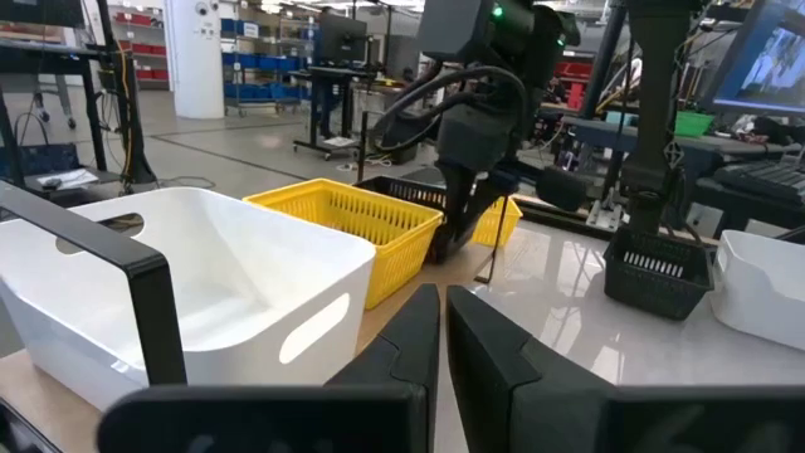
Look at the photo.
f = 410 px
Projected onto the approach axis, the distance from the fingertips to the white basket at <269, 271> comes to 8 inches.
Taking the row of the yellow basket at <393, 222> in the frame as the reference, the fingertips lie below it.
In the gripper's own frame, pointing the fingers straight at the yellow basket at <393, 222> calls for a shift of 1 inch to the left and 4 inches down.
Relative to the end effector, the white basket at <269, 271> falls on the left.
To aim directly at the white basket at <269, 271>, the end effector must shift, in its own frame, down.
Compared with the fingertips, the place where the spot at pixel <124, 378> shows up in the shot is lower.
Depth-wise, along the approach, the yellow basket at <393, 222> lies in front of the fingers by 14 inches.
